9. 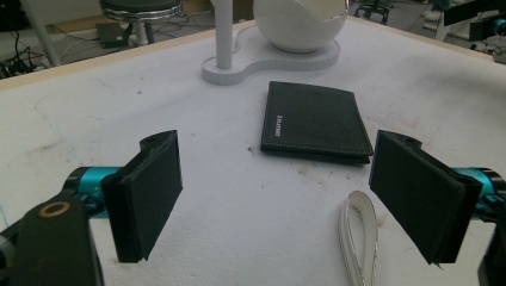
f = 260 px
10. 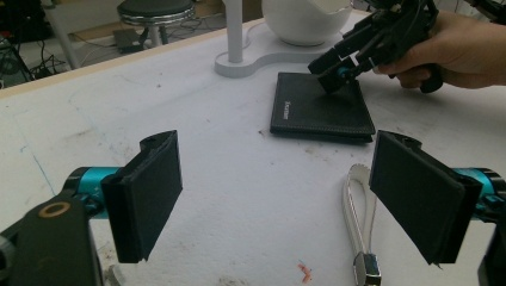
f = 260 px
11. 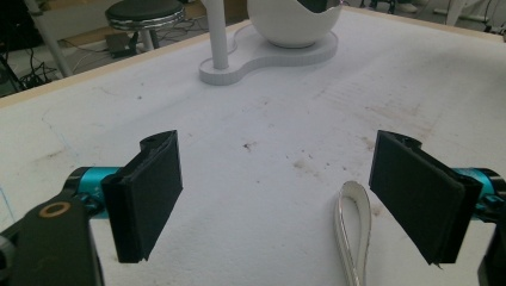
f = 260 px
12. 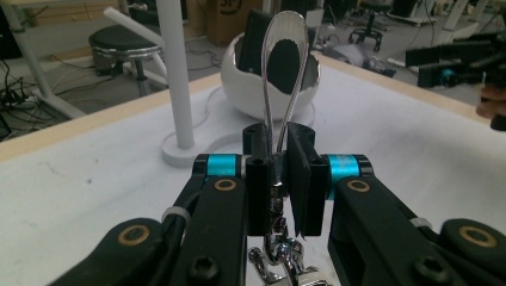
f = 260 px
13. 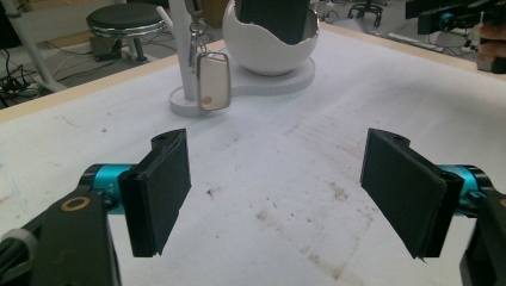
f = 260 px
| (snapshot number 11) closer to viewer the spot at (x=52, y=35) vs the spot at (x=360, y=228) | spot at (x=360, y=228) |
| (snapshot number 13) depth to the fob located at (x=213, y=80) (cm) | 28.9 |
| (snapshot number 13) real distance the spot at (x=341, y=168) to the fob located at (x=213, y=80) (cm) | 16.7 |
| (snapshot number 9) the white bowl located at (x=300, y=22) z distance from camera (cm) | 33.1 |
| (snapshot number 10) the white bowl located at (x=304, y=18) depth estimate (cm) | 35.3 |
